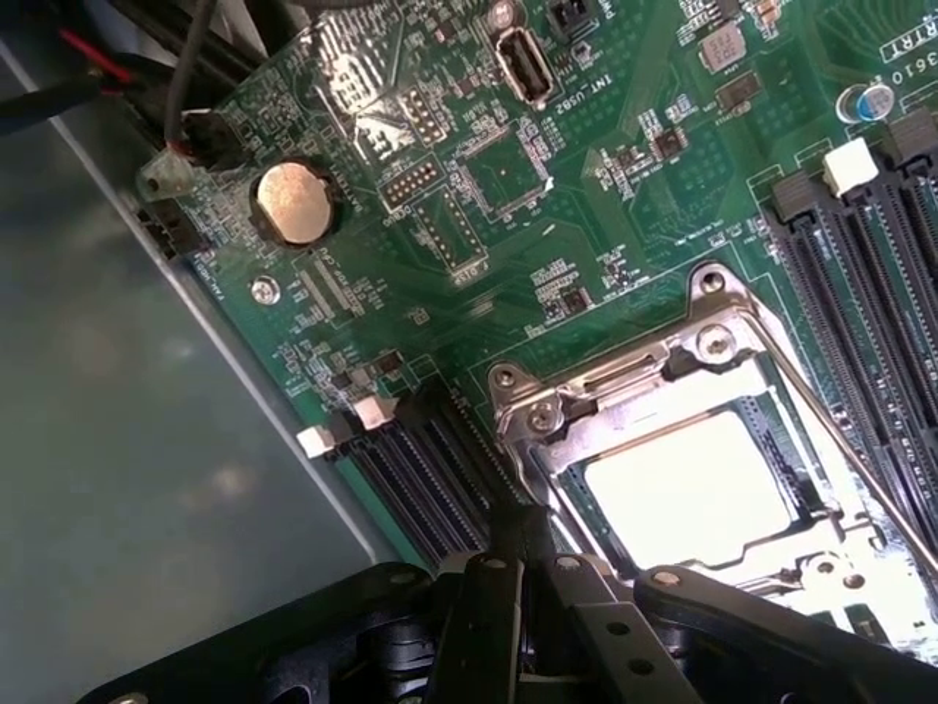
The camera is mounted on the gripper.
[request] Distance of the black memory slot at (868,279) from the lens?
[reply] The range from the camera to the black memory slot at (868,279) is 12 centimetres.
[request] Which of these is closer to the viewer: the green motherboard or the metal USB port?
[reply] Comparing the green motherboard with the metal USB port, the nearer to the camera is the metal USB port.
